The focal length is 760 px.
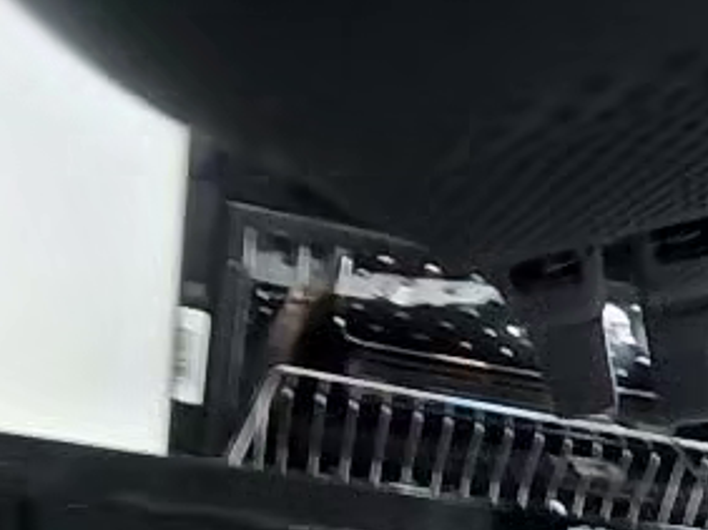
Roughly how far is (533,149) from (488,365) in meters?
0.542

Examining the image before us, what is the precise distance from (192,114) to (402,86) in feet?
0.058

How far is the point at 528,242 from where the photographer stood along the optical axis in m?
0.084

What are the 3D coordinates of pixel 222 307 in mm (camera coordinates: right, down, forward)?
(-87, 30, 544)

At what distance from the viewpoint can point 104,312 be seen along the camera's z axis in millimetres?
534

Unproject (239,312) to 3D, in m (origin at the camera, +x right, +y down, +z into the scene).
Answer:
(-0.076, 0.034, 0.548)

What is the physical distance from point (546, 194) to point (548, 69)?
0.018m

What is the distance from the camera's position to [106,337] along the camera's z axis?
0.541m

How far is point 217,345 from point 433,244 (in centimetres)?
48.3

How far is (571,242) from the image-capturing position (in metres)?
0.085

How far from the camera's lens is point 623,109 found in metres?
0.065

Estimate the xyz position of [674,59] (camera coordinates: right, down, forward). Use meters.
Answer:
(0.026, -0.017, 0.060)

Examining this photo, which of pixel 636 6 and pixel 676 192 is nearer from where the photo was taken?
pixel 636 6

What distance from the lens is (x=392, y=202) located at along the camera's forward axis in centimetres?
7.7

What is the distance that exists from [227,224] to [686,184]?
463 millimetres

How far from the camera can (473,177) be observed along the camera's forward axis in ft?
0.241

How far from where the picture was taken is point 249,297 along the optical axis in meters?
0.545

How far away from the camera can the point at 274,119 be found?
0.067 m
